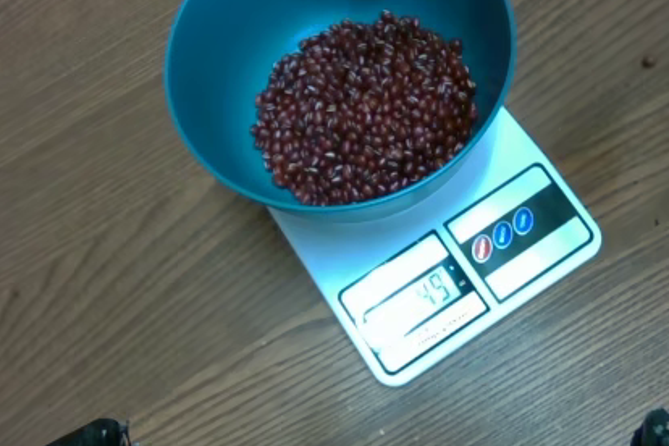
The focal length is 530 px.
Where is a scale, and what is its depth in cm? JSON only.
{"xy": [422, 272], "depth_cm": 29.9}
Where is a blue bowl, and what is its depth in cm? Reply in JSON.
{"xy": [249, 13], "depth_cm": 29.3}
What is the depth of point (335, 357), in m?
0.311
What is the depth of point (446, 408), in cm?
29.7
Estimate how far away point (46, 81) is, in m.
0.389
